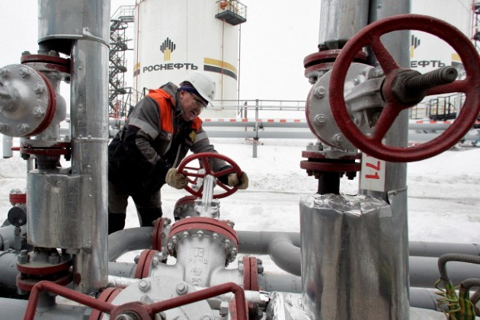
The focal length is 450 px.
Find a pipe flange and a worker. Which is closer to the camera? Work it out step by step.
Pipe flange: at (24, 102), depth ~ 185.0 cm
Worker: at (160, 148), depth ~ 356.1 cm
Comparison: 185.0 < 356.1
Closer: pipe flange
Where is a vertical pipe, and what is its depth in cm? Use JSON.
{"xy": [91, 158], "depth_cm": 203.7}
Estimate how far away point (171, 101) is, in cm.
340.9
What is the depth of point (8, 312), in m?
1.980
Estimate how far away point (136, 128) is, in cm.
326.7
